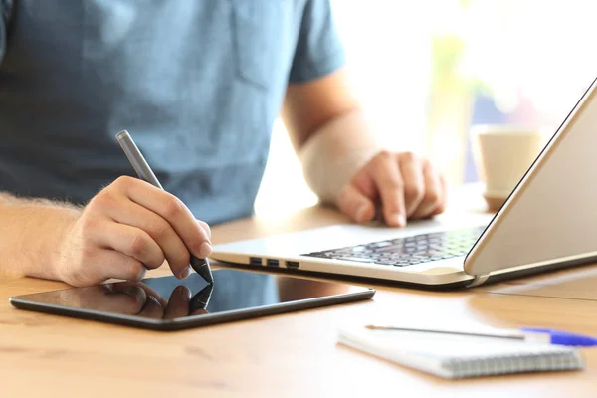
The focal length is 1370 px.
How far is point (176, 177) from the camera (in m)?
1.553
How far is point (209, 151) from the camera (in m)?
1.604
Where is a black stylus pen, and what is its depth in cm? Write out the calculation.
Location: (152, 180)
Edge pixels: (120, 132), (212, 282)
Span in the image = √((212 - 120)² + (282 - 132)²) = 176 px
True span ≈ 13.8 cm
Depth = focal length × true span / span in the image = 1370 × 13.8 / 176 = 107.4 cm
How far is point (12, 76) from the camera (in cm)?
144.4
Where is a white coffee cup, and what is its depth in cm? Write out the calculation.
Location: (503, 156)
Edge pixels: (486, 199), (517, 126)
Span in the image = √((517 - 486)² + (199 - 126)²) = 79 px
True span ≈ 9.2 cm
Depth = focal length × true span / span in the image = 1370 × 9.2 / 79 = 159.5 cm
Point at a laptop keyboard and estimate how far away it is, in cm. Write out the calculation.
Location: (408, 249)
Edge pixels: (302, 255), (478, 237)
Span in the image = √((478 - 302)² + (255 - 237)²) = 177 px
True span ≈ 15.1 cm
Depth = focal length × true span / span in the image = 1370 × 15.1 / 177 = 116.9 cm
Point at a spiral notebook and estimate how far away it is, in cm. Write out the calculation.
Location: (460, 352)
Edge pixels: (338, 340), (583, 364)
Span in the image = √((583 - 338)² + (364 - 340)²) = 246 px
True span ≈ 14.7 cm
Depth = focal length × true span / span in the image = 1370 × 14.7 / 246 = 81.9 cm
